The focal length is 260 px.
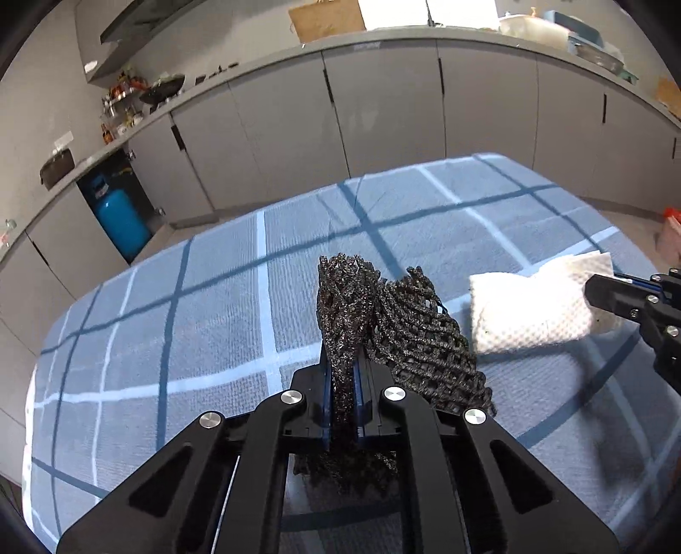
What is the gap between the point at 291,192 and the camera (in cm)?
123.9

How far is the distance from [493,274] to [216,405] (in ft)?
0.671

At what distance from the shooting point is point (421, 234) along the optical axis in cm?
22.6

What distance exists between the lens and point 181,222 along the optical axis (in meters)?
1.505

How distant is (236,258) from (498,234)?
0.846ft

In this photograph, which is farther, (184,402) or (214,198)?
(214,198)

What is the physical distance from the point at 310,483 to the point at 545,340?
15.3 centimetres

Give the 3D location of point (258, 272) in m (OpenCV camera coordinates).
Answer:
(-0.072, -0.006, 0.233)

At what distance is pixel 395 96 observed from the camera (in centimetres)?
81.4

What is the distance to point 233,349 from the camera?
0.182m

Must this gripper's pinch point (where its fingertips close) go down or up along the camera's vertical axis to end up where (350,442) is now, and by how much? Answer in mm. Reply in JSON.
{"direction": "down", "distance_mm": 28}

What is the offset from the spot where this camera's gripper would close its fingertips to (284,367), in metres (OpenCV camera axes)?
(-0.035, 0.022, 0.032)

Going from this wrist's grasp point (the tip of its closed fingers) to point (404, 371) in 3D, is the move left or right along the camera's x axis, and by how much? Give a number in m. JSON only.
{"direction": "right", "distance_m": 0.027}

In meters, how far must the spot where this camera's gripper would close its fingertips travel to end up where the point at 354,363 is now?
0.038

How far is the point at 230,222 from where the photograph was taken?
314mm

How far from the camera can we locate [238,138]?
3.423 ft

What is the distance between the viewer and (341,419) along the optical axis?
3.50 inches

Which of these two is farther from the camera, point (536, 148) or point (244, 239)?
point (536, 148)

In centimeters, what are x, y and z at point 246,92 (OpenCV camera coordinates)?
(-39.4, -79.8, 86.7)

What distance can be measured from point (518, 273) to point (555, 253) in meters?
0.057

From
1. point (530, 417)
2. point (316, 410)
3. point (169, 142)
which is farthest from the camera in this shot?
point (169, 142)

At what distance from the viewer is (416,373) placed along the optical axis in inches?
3.96

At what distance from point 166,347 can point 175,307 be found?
48 mm

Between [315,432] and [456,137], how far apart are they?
1.137 metres

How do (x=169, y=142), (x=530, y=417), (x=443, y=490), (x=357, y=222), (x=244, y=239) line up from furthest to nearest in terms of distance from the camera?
(x=169, y=142) → (x=244, y=239) → (x=357, y=222) → (x=530, y=417) → (x=443, y=490)

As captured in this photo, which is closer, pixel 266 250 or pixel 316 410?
pixel 316 410

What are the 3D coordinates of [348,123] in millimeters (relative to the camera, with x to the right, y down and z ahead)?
(40, -633, 938)
